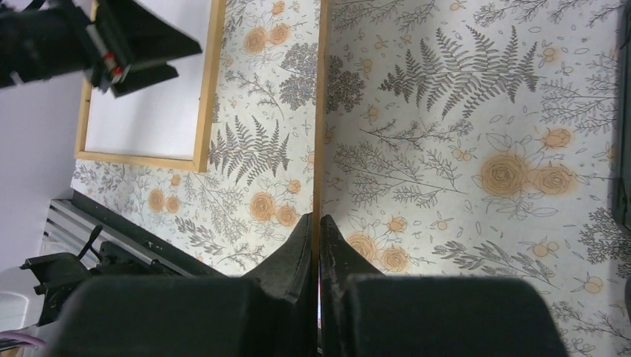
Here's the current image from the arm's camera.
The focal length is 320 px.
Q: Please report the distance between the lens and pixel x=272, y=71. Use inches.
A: 17.5 in
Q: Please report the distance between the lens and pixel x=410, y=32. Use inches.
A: 14.4 in
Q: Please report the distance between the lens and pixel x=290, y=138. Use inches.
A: 16.8 in
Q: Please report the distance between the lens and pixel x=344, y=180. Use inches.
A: 15.3 in
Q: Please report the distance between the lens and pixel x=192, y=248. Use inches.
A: 19.4 in
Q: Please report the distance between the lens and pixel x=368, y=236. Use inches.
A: 14.7 in
